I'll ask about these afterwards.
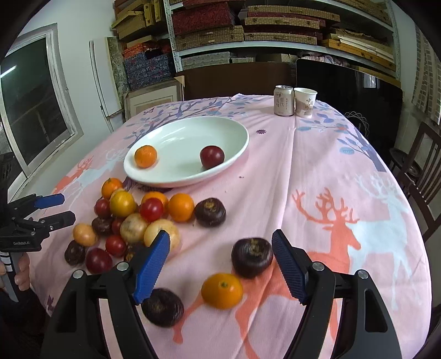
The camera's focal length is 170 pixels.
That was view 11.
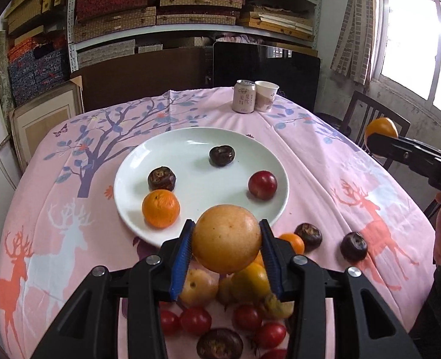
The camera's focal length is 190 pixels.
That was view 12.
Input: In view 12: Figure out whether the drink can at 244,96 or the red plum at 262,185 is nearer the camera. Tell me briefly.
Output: It looks like the red plum is nearer.
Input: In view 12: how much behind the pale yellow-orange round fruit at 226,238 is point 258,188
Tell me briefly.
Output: It's 0.157 meters deeper.
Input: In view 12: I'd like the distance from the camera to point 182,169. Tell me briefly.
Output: Roughly 0.312 meters from the viewpoint.
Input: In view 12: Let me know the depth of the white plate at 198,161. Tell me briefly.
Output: It's roughly 0.329 meters from the lens.
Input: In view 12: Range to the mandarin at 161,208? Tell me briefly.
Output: About 0.205 meters.
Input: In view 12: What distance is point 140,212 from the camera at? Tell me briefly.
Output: Maybe 0.239 meters.
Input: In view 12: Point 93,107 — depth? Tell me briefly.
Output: Approximately 0.925 meters.
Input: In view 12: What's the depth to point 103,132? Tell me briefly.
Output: I'd estimate 0.405 meters.
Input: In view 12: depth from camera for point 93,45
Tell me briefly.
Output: 0.729 meters, roughly.
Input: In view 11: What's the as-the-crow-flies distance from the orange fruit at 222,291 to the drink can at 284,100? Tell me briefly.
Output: Best guess: 0.494 meters.
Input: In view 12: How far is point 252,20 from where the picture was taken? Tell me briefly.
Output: About 0.919 meters.
